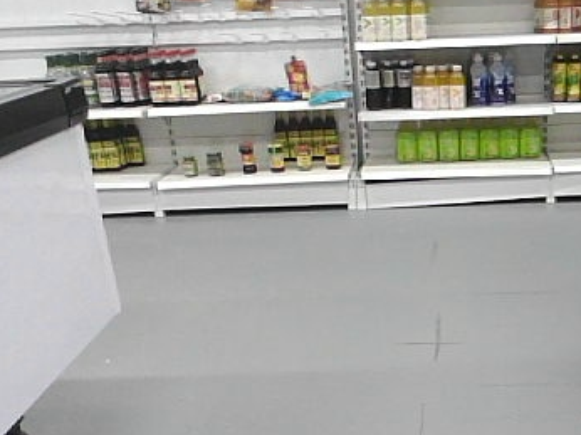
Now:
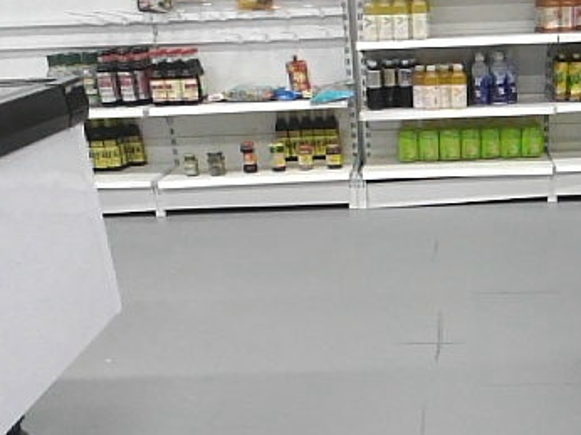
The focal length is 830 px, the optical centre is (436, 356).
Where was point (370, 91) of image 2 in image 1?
[368, 92]
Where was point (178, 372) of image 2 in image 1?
[177, 372]
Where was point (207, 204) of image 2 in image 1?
[206, 204]
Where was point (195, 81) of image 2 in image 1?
[194, 82]
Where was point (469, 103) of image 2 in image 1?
[468, 103]
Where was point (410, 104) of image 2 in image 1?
[409, 105]
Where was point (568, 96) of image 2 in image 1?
[566, 97]
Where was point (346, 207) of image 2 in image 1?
[345, 208]
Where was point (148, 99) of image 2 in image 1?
[147, 100]
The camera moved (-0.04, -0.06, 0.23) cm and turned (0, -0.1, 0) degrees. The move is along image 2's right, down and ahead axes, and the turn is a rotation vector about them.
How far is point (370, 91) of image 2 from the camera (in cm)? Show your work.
Match in image 1: (368, 92)
Lens distortion: small
Corrected for the turn = (368, 92) rotated by (0, 0.1, 0) degrees = (369, 92)
Shift in x = 369 − 370 = -1 px, too small to triangulate
Depth ≈ 388.7 cm
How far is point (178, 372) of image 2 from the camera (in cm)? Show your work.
Match in image 1: (177, 372)
Lens distortion: small
Corrected for the turn = (177, 372) rotated by (0, 0.1, 0) degrees = (179, 372)
Shift in x = 179 − 178 = 1 px, too small to triangulate
Depth ≈ 238.6 cm
